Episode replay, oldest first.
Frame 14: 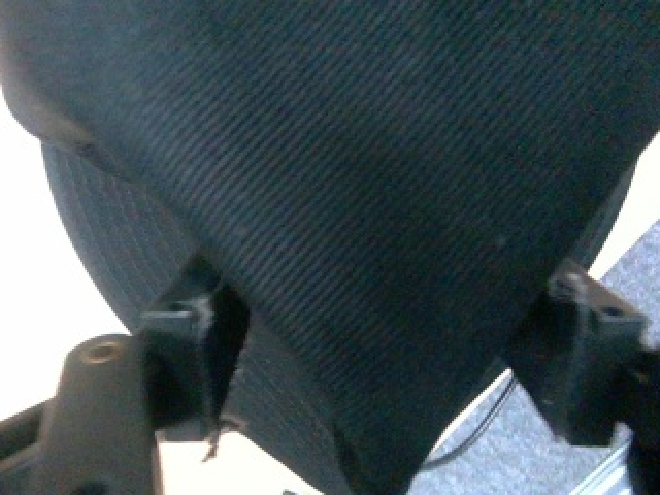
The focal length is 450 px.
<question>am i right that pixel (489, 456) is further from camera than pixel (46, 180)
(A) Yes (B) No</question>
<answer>(A)</answer>
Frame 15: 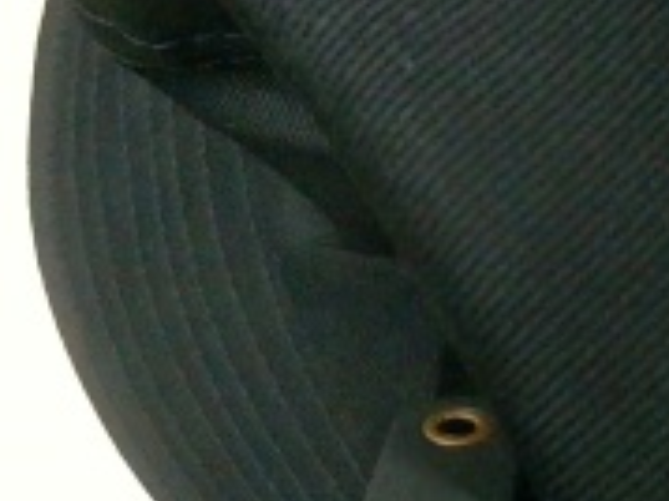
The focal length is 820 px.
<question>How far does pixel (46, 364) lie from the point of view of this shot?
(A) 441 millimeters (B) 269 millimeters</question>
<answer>(A)</answer>
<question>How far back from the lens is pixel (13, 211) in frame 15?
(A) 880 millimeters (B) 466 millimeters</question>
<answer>(B)</answer>
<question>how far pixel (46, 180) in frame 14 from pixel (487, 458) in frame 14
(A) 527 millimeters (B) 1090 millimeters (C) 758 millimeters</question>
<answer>(B)</answer>
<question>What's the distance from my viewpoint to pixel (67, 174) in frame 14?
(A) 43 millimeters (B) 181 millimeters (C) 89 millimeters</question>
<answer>(B)</answer>
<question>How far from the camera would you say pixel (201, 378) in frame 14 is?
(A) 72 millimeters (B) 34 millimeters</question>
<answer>(A)</answer>
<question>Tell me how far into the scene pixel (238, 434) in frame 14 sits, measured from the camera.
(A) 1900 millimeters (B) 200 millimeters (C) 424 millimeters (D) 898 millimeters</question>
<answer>(B)</answer>
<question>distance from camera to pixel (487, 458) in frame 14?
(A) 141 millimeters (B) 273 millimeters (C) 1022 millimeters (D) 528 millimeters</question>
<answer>(C)</answer>
